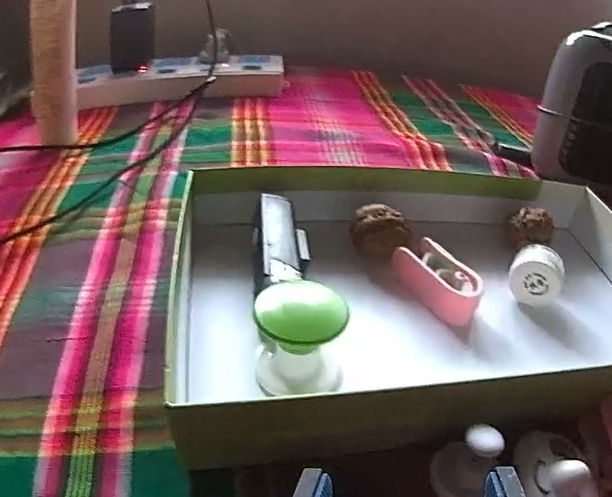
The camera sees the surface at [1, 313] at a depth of 8.1 inches.
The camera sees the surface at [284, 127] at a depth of 14.8 inches.
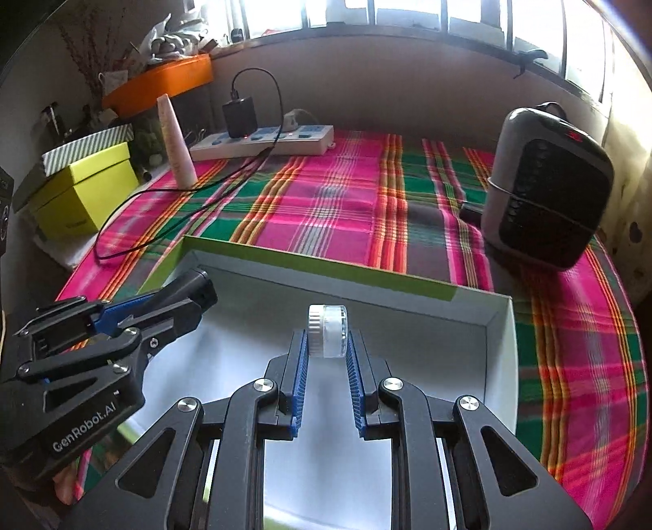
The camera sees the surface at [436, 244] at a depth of 8.0 inches.
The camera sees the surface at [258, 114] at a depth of 18.6 inches.
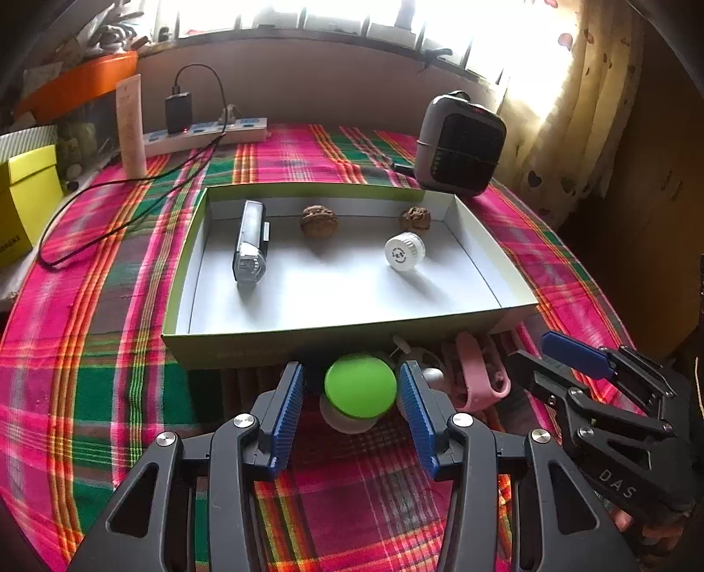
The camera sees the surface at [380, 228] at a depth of 9.6 inches.
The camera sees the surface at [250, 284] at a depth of 6.9 inches.
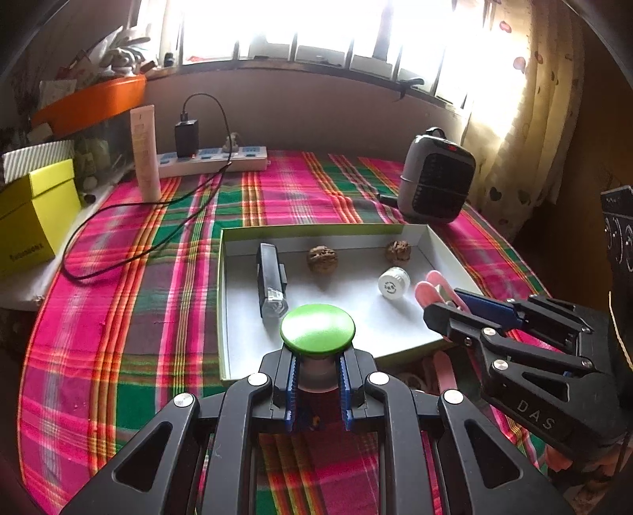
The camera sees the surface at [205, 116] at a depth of 17.9 inches.
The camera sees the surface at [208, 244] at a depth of 9.8 inches.
